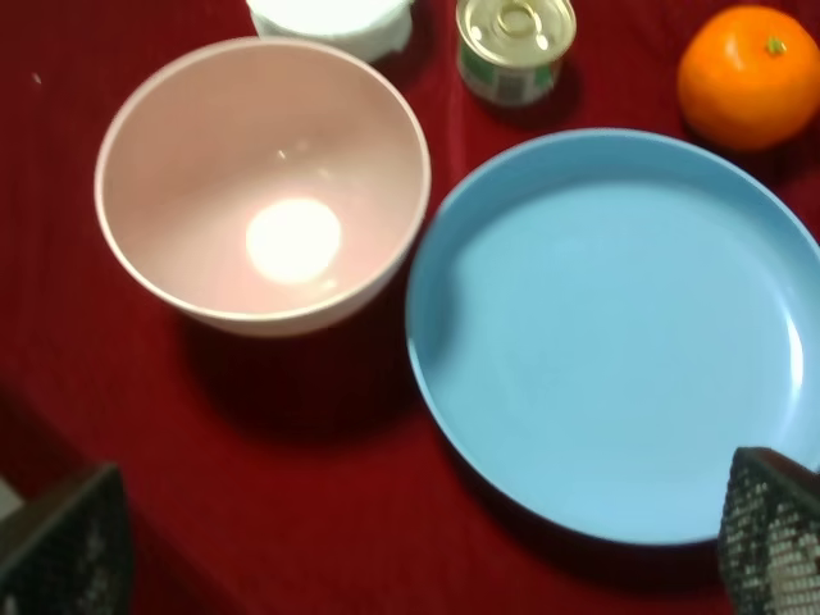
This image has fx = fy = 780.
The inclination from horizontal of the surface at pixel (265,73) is 66 degrees.
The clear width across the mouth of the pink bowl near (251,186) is 6 inches.
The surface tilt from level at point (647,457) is 10 degrees.
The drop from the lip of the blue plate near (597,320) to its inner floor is 1 inch.
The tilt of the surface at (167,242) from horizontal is 63 degrees.
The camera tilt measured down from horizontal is 67 degrees.
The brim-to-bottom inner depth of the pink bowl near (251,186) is 3 inches.
